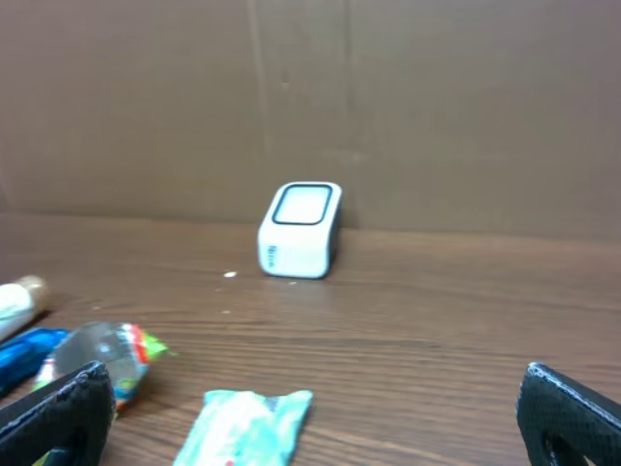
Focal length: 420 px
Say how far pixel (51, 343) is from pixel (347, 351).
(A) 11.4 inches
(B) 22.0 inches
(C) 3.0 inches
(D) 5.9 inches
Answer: (A)
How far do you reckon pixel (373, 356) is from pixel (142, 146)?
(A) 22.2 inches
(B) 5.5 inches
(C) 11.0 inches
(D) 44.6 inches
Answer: (A)
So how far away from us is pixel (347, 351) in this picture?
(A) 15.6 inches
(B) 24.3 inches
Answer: (A)
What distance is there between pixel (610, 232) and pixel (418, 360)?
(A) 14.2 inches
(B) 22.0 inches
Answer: (A)
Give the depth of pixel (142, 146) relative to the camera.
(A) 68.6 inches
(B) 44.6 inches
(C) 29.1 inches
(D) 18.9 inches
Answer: (C)
